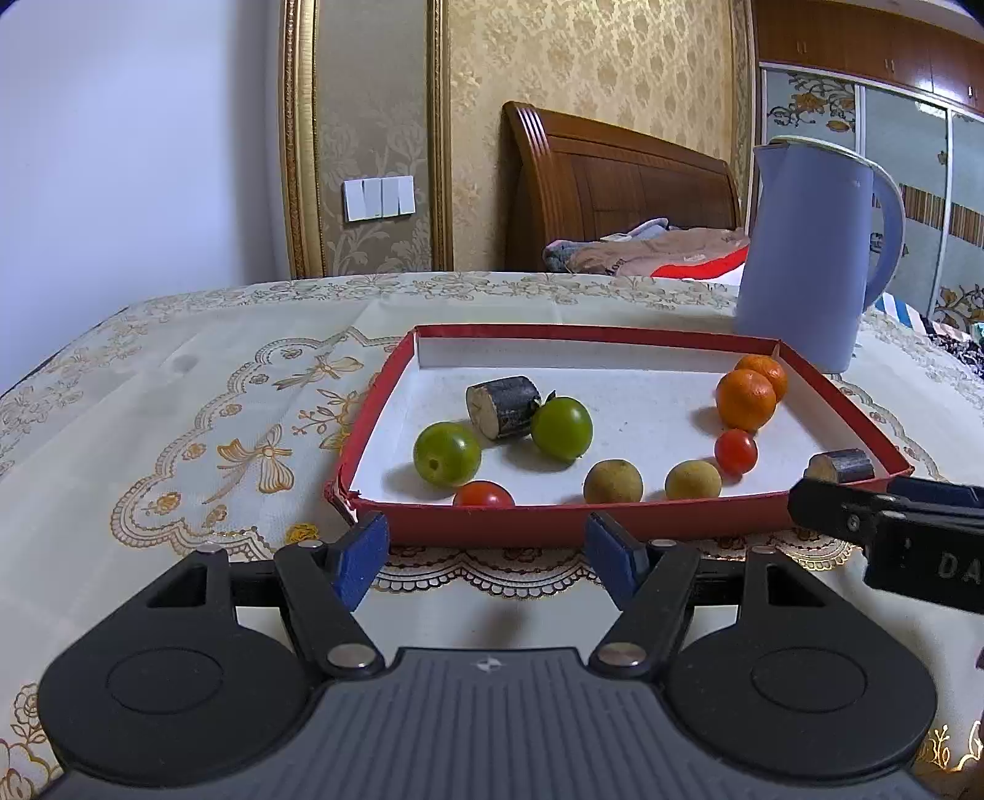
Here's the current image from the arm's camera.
Query: Work out which of the tall lavender kettle and the green tomato located at 446,448 is closer to the camera.
Result: green tomato
Query: would the green tomato located at 446,448 be more than 9 cm across
True or false?
Result: False
Query: Estimate the distance from the camera to the green fruit located at 561,429. I need it in cm.
Result: 24.9
Query: How far into the scene is the red tomato located at 736,451, counting from the camera? I need it in cm.
Result: 23.6
